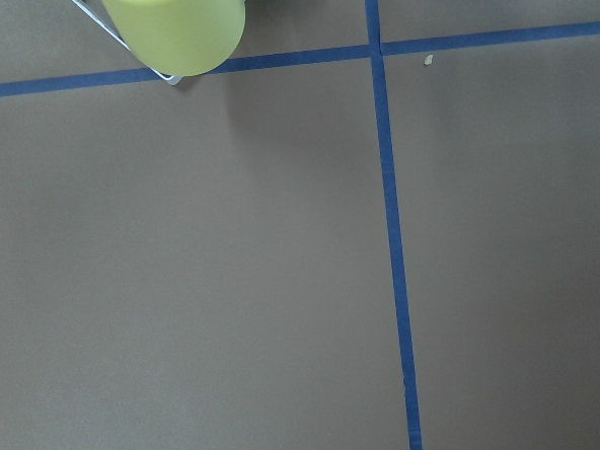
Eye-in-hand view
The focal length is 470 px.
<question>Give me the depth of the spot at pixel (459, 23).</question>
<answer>~361 mm.</answer>
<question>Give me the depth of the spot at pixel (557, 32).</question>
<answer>~361 mm.</answer>
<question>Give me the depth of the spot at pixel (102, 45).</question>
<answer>~363 mm.</answer>
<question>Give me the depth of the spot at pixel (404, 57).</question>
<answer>~363 mm.</answer>
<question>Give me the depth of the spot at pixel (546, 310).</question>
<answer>~367 mm.</answer>
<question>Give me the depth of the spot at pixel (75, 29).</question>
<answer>~363 mm.</answer>
